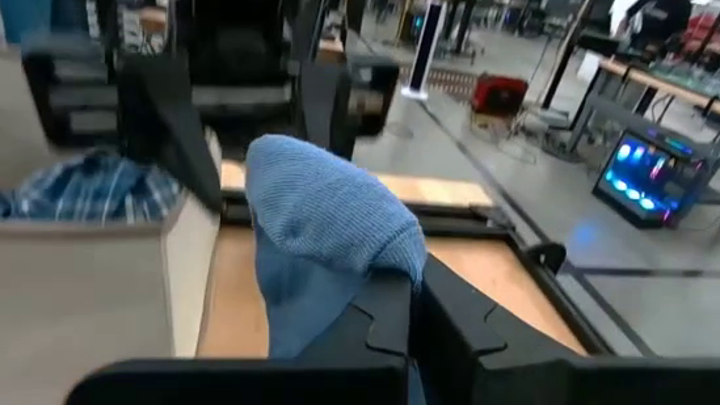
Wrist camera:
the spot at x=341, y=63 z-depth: 0.22 metres.
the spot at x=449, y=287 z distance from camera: 0.08 metres.
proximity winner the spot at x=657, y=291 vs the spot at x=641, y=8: The spot at x=657, y=291.
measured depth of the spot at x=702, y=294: 2.42 metres.
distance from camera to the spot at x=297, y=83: 0.23 metres.
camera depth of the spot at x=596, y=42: 4.12 metres.
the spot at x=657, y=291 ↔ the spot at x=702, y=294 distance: 0.32 metres.
